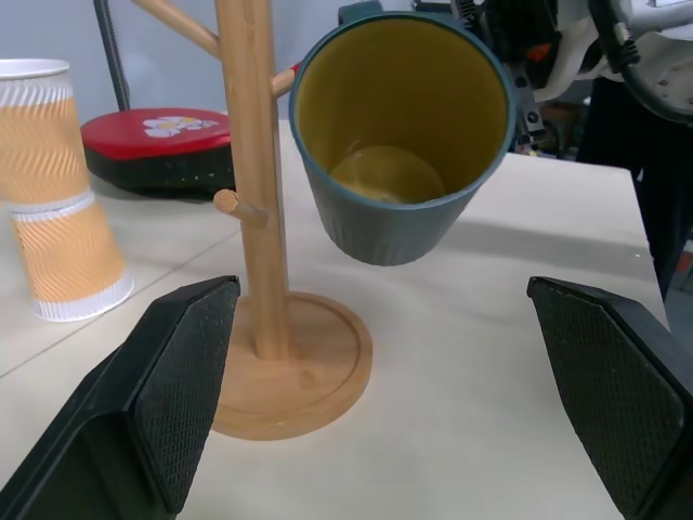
The range from the camera to the spot at pixel <663, 46> is 22.7 cm.
How much farther the spot at pixel <265, 413> is than the spot at pixel <622, 400> from the camera: 16.7 cm.
The camera is separated from the spot at pixel <86, 352> by 28.7 cm.
